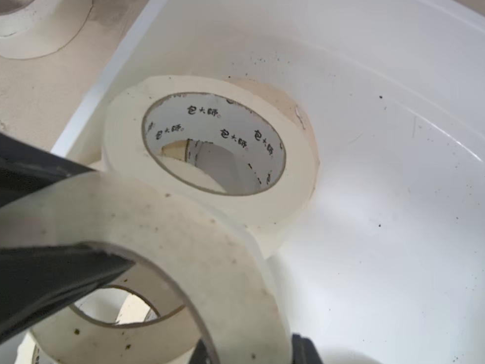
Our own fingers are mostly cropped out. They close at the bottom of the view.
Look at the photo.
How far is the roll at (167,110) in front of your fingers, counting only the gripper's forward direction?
About 13.3 cm along the axis.

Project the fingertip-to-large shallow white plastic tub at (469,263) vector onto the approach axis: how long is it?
15.0 cm ahead.

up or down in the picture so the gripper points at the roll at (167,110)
Up, in the camera frame.

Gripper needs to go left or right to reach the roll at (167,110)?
It's left for the roll at (167,110).

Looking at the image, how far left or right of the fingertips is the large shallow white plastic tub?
From here, 17.3 cm right.

